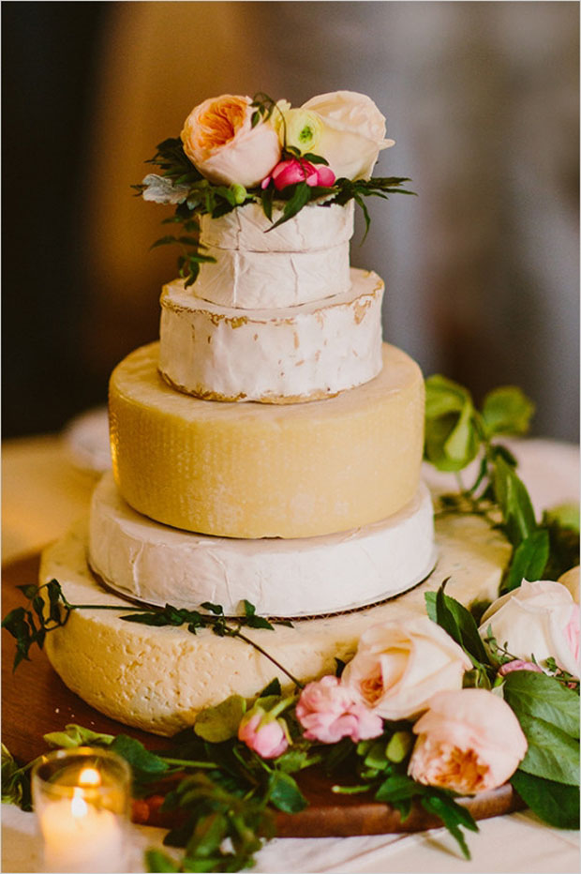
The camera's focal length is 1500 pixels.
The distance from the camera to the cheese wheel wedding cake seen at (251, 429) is 96.0 centimetres.
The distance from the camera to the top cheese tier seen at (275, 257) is 97.4 centimetres.
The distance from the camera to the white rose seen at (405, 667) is 91.8 centimetres.
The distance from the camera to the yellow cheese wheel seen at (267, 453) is 96.4 centimetres.
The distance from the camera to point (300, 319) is 96.5 centimetres.
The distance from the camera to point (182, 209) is 96.0 centimetres.
